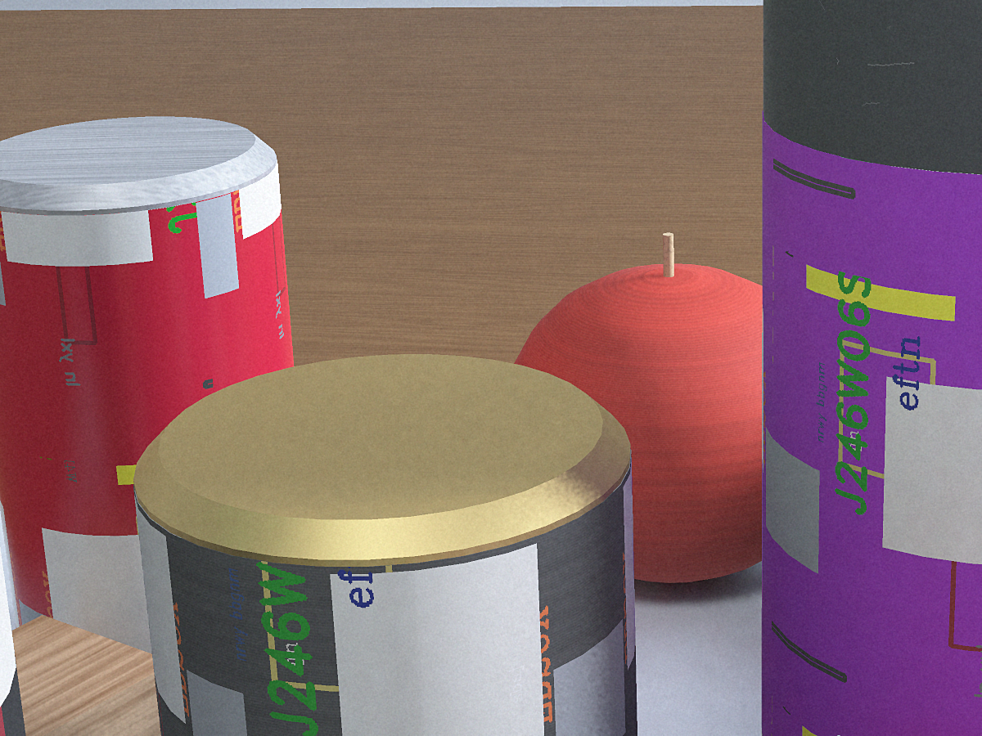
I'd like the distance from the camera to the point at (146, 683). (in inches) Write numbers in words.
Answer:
sixteen inches
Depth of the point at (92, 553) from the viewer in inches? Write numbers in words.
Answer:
seventeen inches
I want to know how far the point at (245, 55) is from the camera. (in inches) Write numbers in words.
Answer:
one hundred seventy-one inches
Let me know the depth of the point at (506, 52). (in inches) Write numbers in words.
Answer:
one hundred sixty-seven inches
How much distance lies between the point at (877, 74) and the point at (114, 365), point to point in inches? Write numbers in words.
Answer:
seven inches
